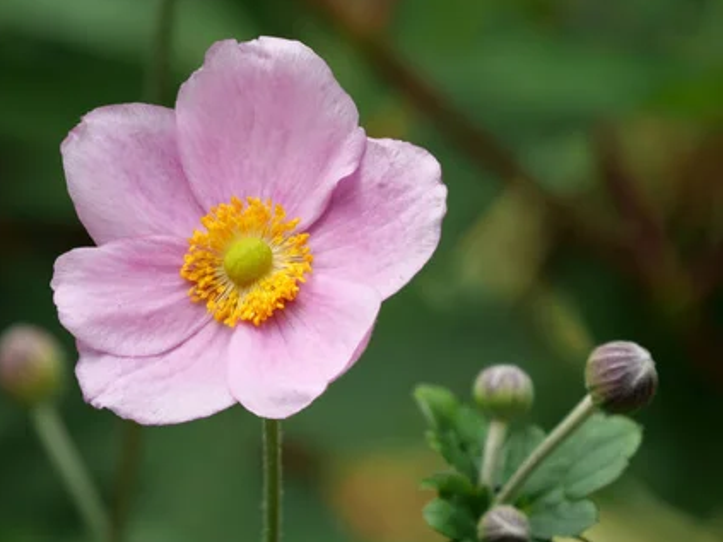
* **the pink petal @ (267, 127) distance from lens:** 311 millimeters
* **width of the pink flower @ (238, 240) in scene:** 55 millimeters
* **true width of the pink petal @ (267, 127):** 27 millimeters
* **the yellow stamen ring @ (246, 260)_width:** 18 millimeters
